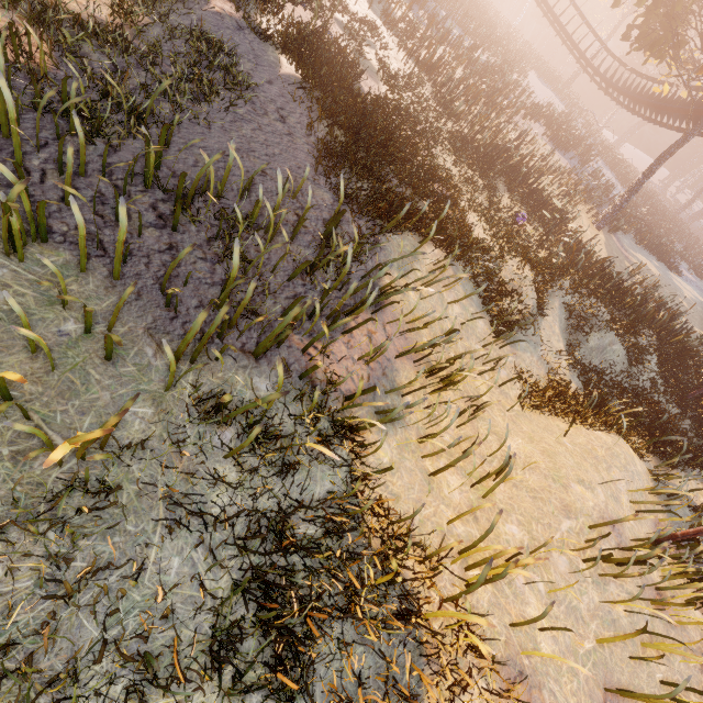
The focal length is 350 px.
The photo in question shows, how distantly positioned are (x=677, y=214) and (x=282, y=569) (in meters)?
73.4

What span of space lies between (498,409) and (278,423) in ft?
21.7

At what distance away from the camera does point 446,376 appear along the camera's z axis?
26.2 feet

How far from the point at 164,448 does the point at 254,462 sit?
3.25ft

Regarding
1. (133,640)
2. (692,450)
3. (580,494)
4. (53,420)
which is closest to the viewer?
(133,640)

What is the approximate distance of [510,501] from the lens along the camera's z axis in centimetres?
669

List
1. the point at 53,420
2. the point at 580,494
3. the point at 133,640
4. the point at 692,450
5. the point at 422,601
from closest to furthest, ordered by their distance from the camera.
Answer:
the point at 133,640
the point at 53,420
the point at 422,601
the point at 580,494
the point at 692,450

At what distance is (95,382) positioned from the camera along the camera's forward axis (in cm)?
361

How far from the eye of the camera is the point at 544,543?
18.8ft

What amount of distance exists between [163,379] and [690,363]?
20673mm

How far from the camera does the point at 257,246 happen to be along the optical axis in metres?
5.86

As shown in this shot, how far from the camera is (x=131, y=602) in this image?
2.94 m

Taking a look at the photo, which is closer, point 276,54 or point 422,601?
point 422,601

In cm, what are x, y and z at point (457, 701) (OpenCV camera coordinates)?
(124, 409, 411)

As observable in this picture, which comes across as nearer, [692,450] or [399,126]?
[399,126]

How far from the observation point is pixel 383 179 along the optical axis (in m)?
9.21

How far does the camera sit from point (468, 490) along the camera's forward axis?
6.48 m

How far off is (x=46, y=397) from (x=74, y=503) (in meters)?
1.05

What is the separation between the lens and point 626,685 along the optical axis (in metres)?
5.47

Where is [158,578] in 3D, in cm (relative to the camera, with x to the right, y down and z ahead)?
(-171, 201, 312)

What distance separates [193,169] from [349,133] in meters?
5.29

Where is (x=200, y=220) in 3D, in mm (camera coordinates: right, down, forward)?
(-2348, -2041, 5465)
